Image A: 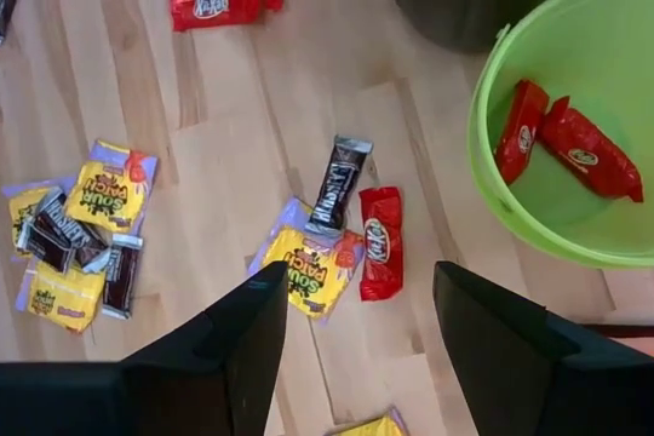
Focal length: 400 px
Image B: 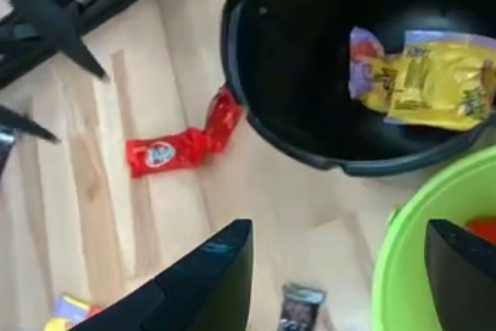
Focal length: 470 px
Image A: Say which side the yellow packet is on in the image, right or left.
left
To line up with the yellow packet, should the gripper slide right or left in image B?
right
